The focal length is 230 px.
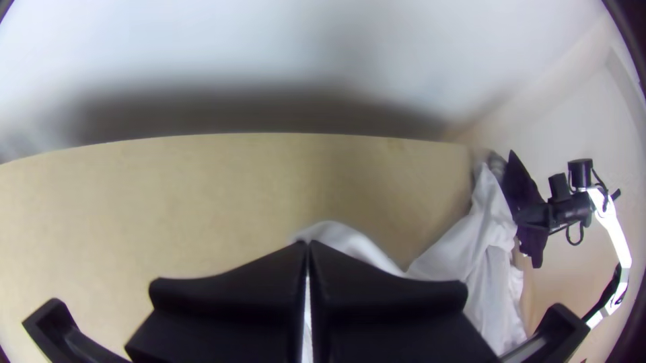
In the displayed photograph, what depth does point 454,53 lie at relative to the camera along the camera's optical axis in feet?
1.305

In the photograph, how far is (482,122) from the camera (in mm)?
858

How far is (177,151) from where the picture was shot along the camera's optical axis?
7.27 inches

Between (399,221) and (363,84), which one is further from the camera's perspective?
(363,84)

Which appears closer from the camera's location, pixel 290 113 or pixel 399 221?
pixel 399 221

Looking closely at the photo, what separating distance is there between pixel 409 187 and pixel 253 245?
22.0cm

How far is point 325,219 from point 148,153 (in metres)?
0.177

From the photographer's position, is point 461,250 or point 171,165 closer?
point 171,165

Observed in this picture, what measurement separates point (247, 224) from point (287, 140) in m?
0.099

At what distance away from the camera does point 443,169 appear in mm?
359

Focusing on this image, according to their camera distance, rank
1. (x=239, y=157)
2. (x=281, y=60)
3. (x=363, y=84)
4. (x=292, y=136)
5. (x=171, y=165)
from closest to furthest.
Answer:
(x=171, y=165) < (x=239, y=157) < (x=292, y=136) < (x=281, y=60) < (x=363, y=84)

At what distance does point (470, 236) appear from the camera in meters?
0.296

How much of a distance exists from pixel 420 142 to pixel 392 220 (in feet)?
0.591

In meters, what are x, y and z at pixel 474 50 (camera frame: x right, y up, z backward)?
(0.411, 0.335, -0.385)

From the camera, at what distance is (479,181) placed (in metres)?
0.377

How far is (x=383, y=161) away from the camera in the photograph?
29.2cm

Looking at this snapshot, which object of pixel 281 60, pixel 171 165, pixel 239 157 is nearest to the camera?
pixel 171 165

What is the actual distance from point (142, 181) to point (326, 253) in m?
0.169

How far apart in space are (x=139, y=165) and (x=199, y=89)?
0.256 metres

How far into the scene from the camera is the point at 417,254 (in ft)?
0.833

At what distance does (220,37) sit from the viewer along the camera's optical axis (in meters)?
0.281

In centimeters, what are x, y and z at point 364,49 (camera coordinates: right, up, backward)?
(10.7, 25.5, -37.0)

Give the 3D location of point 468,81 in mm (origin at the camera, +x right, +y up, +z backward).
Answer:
(480, 313, -515)
